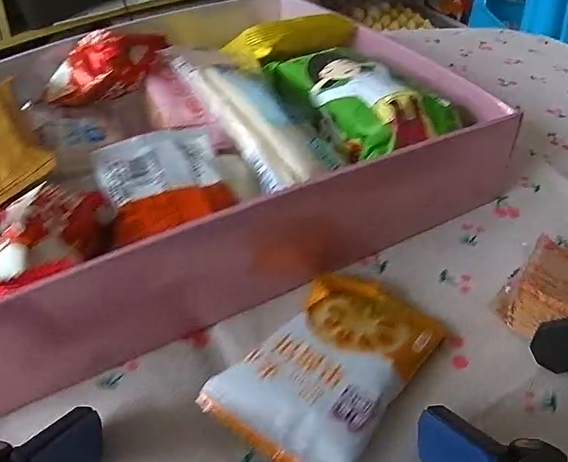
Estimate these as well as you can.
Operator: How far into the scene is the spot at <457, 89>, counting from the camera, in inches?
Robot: 9.5in
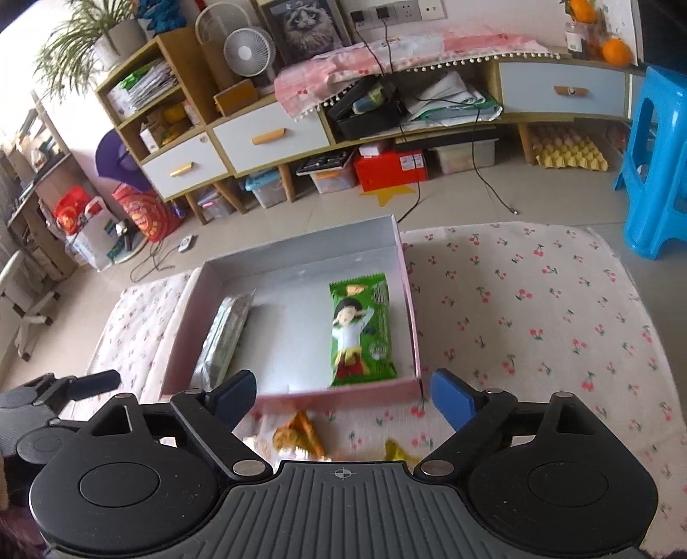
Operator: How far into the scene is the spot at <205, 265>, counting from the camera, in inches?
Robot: 15.4in
